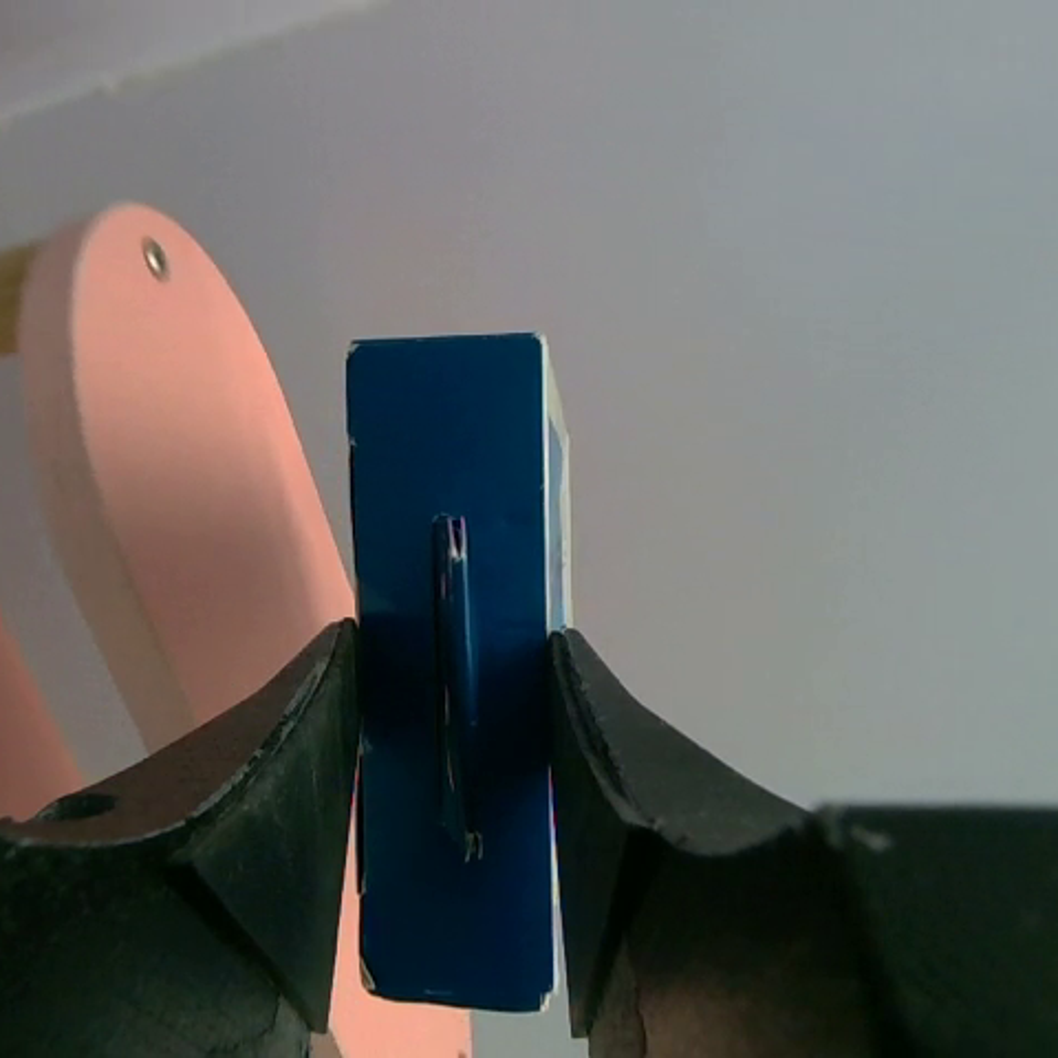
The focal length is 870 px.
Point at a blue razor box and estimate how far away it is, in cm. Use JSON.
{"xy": [459, 446], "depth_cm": 14.5}
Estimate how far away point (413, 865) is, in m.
0.149
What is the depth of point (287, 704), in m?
0.103
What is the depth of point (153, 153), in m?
0.382
